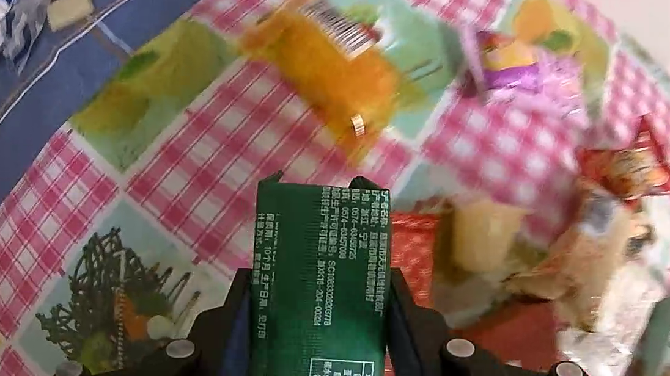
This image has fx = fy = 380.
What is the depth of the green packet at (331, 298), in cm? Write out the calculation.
Physical size ≈ 3.8 cm
Opposite edges: (252, 294), (387, 302)
Size in the image = √((387 − 252)² + (302 − 294)²) = 135 px
Depth = focal length × physical size / size in the image = 380 × 3.8 / 135 = 10.7 cm
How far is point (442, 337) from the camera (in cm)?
8.1
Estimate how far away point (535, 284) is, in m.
0.18
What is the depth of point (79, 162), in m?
0.20
